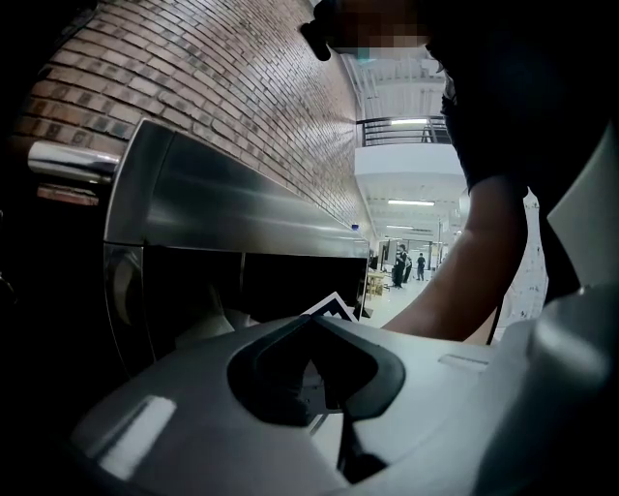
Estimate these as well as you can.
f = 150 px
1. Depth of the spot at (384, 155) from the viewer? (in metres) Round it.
About 2.2 m
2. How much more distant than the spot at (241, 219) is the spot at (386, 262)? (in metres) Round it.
About 4.2 m
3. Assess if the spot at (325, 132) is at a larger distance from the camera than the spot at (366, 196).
No
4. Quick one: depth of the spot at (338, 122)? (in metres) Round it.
About 1.7 m
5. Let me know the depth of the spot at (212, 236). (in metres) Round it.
About 0.1 m
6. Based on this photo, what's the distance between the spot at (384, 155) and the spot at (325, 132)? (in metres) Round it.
About 1.5 m
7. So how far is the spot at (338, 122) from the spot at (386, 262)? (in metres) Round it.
About 4.0 m
